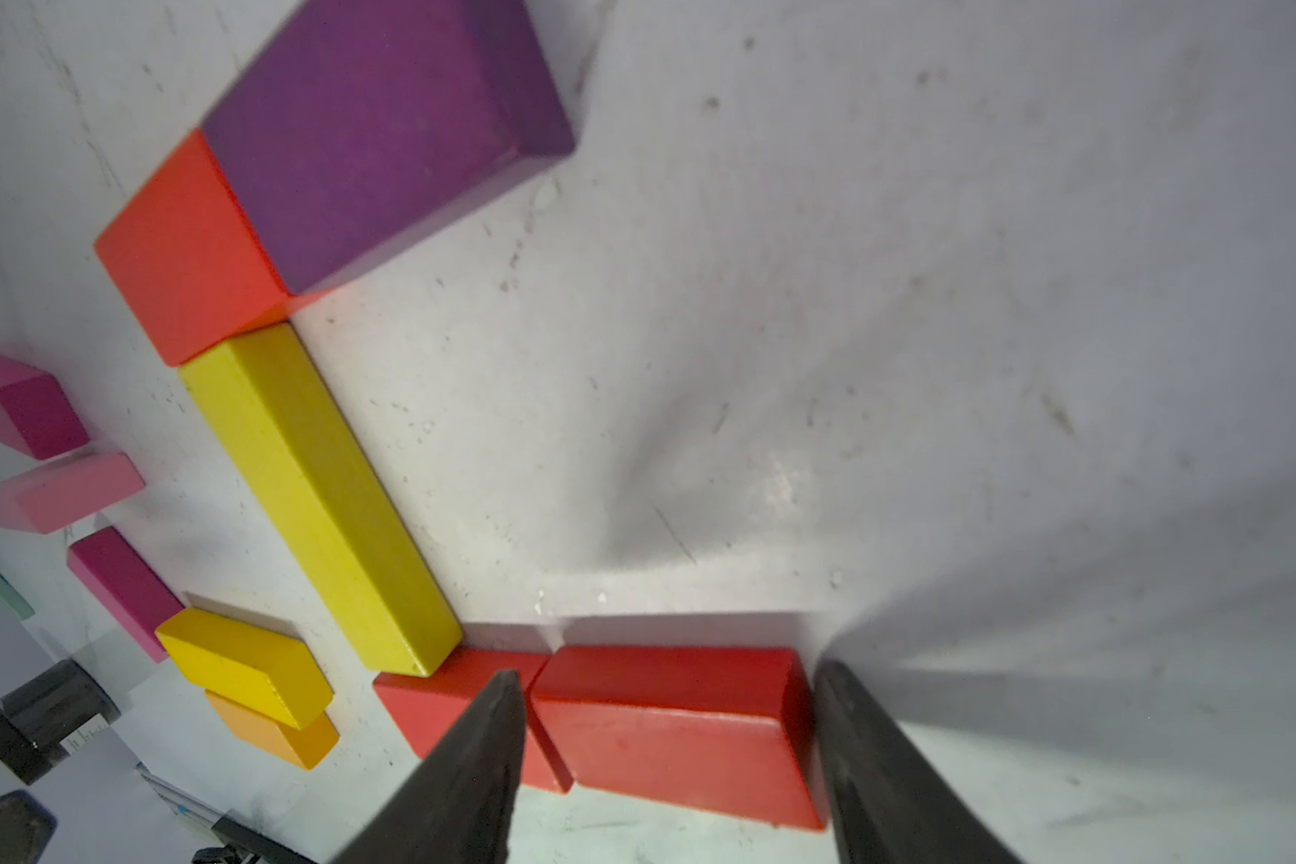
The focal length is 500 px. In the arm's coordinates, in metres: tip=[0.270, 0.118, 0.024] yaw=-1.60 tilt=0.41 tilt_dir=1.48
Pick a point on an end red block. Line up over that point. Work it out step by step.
End red block: at (678, 723)
Going straight down, the gripper lands at: (675, 679)
Gap right in the image ≈ 0.002 m
Gap up in the image ≈ -0.006 m
Image right, in the arm's axes = (cos(yaw), sin(yaw)) = (cos(-1.60), sin(-1.60)) = (-0.029, -1.000)
Image up, in the arm's axes = (-sin(yaw), cos(yaw)) = (1.000, -0.029)
Move = gap right × image right + gap up × image up = 0.002 × (-0.029, -1.000) + (-0.006) × (1.000, -0.029) = (-0.006, -0.002) m
Goal = tip + move = (0.270, 0.118) + (-0.006, -0.002) = (0.264, 0.116) m
Length of the move = √((-0.006)² + (-0.002)²) = 0.006 m
Lined up to begin with (within 0.02 m)? 0.006 < 0.02, so yes
